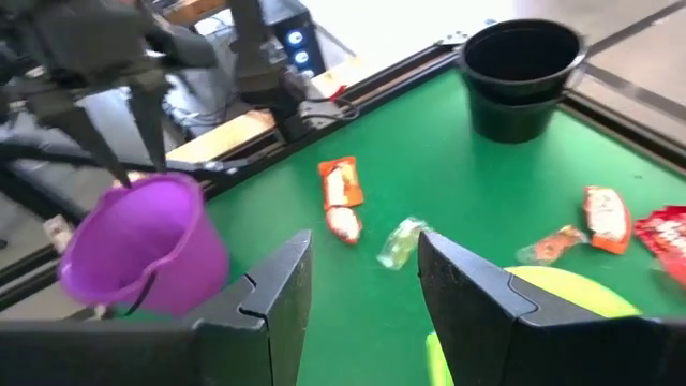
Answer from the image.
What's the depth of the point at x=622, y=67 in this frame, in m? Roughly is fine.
1.66 meters
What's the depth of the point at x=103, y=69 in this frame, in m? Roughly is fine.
0.23 meters
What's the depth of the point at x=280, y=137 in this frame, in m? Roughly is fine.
0.61 meters
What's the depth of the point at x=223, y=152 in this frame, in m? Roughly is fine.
0.63 meters
